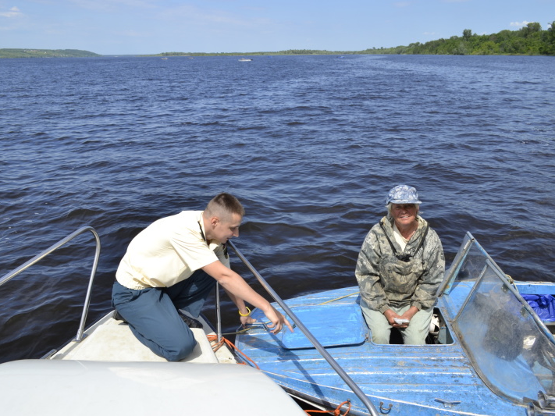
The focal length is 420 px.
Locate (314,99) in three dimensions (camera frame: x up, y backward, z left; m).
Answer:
(7.78, -30.18, -2.63)

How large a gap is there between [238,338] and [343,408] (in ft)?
4.79

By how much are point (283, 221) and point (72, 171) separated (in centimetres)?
828

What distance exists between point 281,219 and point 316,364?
6.24 m

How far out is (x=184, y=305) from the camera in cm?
464

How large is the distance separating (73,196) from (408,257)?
1023 cm

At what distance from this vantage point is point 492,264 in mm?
4251

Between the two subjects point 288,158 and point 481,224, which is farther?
point 288,158

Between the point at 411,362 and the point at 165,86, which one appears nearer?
the point at 411,362

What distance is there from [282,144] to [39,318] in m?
12.4

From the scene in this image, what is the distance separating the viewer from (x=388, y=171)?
1399 cm

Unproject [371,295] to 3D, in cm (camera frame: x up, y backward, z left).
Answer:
(-97, -464, -103)

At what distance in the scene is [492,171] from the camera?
1392cm

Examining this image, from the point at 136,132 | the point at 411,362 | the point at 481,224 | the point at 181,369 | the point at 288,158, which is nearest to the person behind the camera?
the point at 181,369

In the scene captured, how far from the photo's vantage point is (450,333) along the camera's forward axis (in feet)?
14.7

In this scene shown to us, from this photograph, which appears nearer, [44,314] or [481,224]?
[44,314]

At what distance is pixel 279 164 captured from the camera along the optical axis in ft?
48.9

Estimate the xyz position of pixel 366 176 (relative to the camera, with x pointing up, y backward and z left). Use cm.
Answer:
(100, -1340, -284)

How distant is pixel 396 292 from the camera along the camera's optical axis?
15.5 feet

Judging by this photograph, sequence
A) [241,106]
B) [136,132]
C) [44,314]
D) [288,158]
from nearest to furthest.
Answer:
[44,314] < [288,158] < [136,132] < [241,106]

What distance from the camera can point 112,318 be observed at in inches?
185

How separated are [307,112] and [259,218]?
51.7 ft

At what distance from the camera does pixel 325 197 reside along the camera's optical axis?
11.6 m
